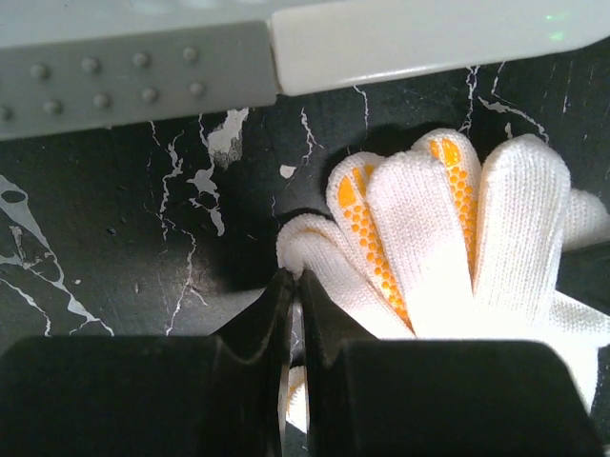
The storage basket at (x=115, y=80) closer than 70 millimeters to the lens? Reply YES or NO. YES.
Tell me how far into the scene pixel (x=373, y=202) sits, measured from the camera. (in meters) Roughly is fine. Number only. 0.13
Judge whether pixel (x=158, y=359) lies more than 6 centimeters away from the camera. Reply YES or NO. NO.
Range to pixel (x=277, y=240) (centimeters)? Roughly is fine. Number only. 15
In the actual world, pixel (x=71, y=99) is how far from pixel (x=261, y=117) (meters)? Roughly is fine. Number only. 0.09
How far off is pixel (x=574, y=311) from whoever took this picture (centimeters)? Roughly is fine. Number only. 15
